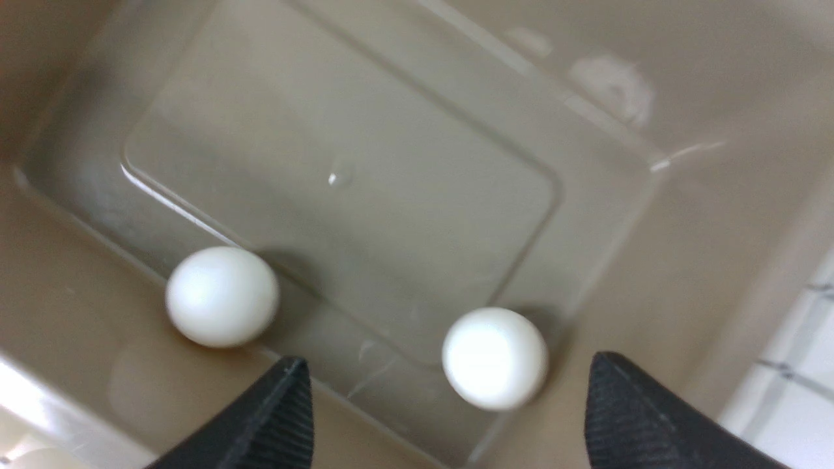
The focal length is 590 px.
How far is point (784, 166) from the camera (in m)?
0.201
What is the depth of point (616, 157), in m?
0.277
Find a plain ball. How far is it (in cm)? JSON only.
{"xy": [221, 292], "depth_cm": 22.3}
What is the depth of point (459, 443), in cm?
26.5
